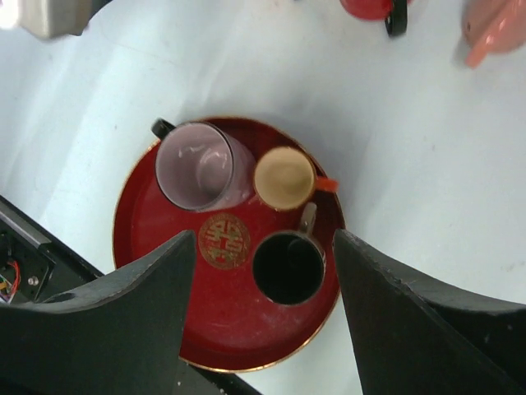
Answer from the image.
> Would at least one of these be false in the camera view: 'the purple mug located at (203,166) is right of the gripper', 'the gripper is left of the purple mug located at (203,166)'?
yes
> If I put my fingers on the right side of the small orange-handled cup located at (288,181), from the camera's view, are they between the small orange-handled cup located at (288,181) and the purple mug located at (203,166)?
no
